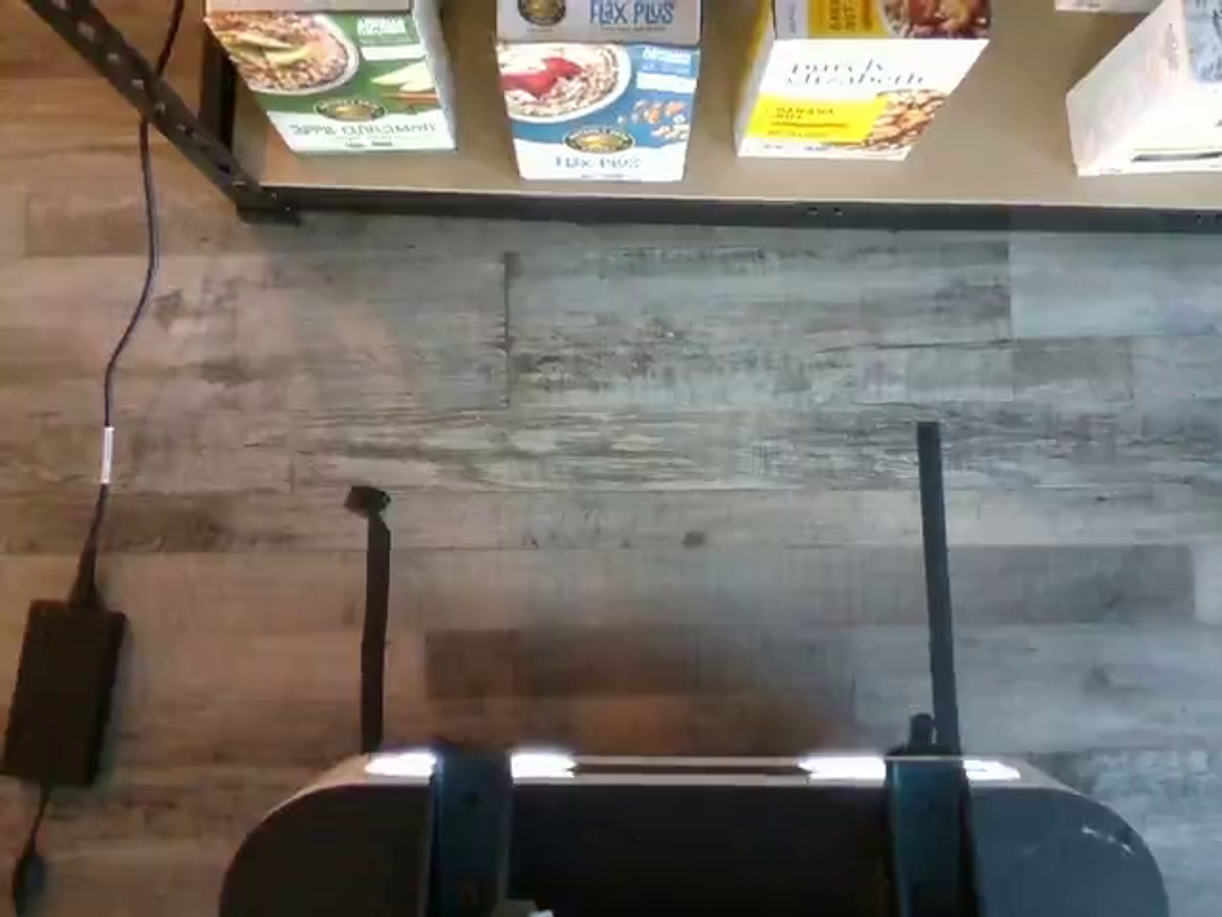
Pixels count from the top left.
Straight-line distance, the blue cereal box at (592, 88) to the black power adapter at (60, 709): 63.7 cm.
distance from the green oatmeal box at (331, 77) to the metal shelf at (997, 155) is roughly 50.2 cm
